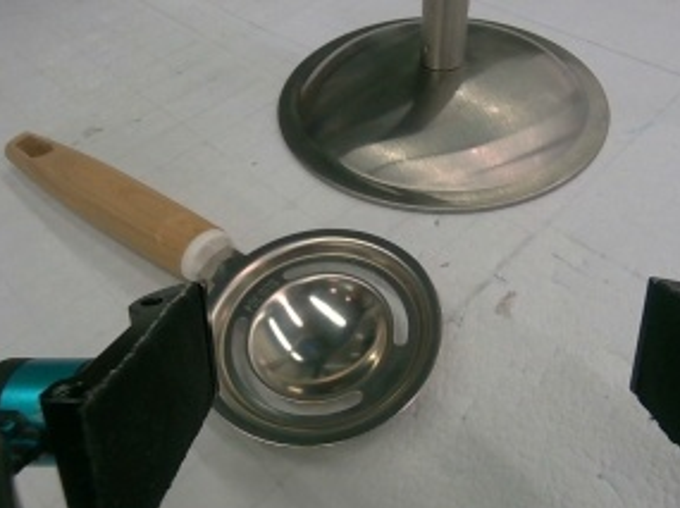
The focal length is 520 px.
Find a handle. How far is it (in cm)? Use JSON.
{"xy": [177, 239], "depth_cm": 16.7}
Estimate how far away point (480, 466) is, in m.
0.133
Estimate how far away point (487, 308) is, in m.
0.163
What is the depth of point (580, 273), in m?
0.169
